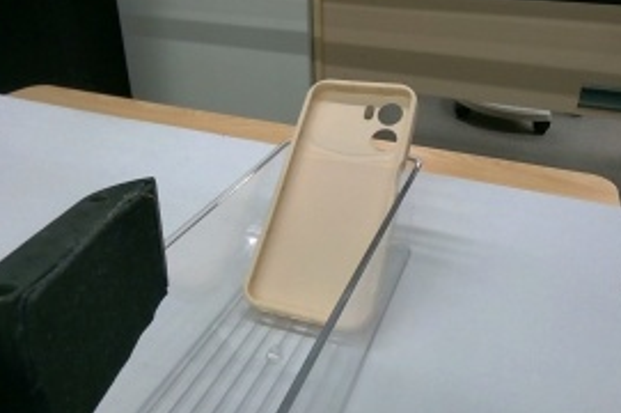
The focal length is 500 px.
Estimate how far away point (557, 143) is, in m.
2.016
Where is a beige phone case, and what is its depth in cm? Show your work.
Location: (349, 152)
Opposite edges: (294, 317), (371, 84)
Apparent size = sqrt((371 - 294)^2 + (317 - 84)^2) = 245 px
Physical size ≈ 16.8 cm
Distance = focal length * physical size / apparent size = 500 * 16.8 / 245 = 34.3 cm
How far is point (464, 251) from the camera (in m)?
0.360
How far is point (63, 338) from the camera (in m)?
0.064
